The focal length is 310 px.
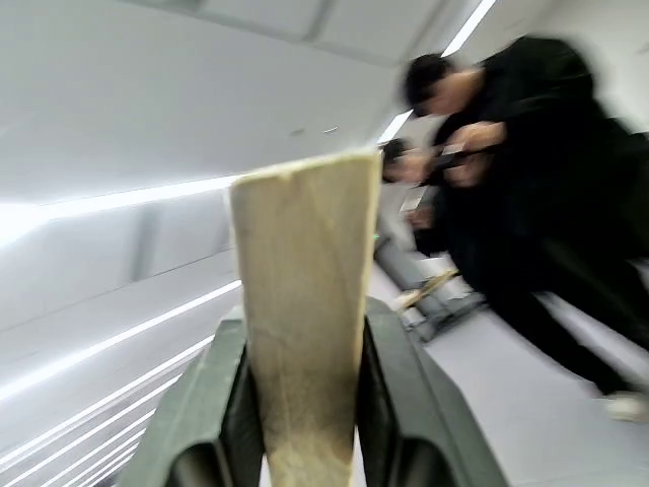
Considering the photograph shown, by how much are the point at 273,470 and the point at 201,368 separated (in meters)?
0.034

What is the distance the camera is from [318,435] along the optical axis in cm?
7.3

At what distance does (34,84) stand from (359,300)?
214.7 cm

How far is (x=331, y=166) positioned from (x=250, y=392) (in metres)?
0.050

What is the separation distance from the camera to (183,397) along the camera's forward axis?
0.199 ft

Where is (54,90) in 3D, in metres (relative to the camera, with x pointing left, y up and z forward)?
(1.343, 0.868, 1.516)

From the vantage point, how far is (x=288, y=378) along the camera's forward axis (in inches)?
2.61

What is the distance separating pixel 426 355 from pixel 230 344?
0.146 feet

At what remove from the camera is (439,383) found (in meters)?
0.062

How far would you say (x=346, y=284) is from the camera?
62mm

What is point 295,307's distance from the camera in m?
0.062

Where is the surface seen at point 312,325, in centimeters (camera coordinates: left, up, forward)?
(0.2, -1.3, 6.3)

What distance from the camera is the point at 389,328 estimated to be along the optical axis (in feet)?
0.240

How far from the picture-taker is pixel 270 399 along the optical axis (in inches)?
2.68

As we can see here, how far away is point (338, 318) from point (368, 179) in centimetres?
2.8

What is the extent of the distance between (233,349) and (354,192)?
0.044m

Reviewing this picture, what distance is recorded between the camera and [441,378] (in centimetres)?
6.3

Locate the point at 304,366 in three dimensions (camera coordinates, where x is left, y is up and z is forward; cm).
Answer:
(0.4, -2.2, 6.5)
